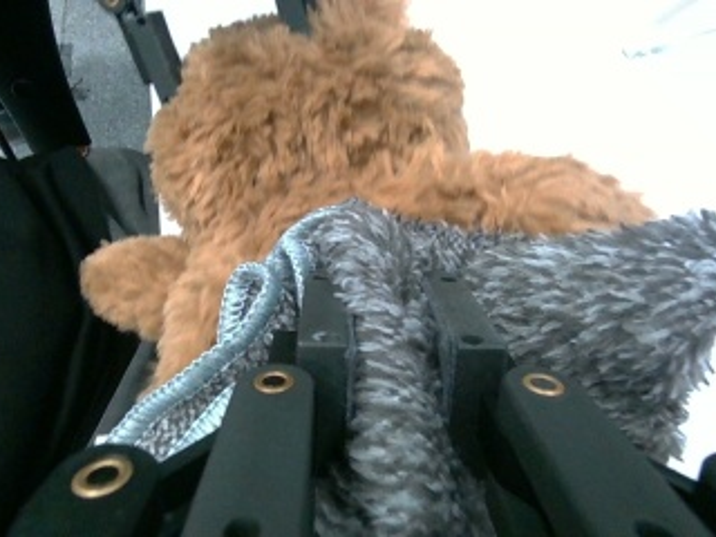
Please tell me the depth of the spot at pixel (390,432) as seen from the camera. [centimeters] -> 7.7 cm
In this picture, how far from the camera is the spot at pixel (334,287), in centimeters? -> 10.1 cm
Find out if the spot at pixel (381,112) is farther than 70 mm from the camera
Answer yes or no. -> yes
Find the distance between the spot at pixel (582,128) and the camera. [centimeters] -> 28.3 cm
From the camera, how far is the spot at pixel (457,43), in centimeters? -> 31.9 cm
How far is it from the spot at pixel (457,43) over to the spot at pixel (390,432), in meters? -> 0.302 m
